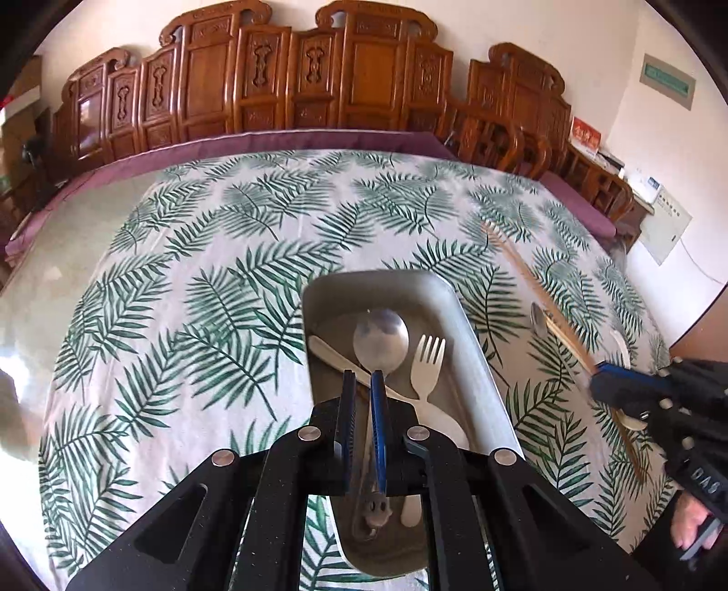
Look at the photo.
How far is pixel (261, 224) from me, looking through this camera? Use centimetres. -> Along the camera's viewing axis, pixel (261, 224) is 33.3 centimetres out.
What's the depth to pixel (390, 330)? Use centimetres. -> Pixel (390, 330) has a depth from the camera of 21.4 centimetres.
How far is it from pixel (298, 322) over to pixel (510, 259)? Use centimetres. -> From pixel (298, 322) to pixel (510, 259) it is 30.0 centimetres.
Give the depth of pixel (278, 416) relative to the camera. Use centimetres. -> The estimated depth of pixel (278, 416) from the camera is 19.3 centimetres.
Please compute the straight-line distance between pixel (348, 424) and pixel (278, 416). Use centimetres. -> Between pixel (348, 424) and pixel (278, 416), the distance is 12.9 centimetres.
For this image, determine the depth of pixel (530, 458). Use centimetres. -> In camera coordinates, pixel (530, 458) has a depth of 18.7 centimetres.
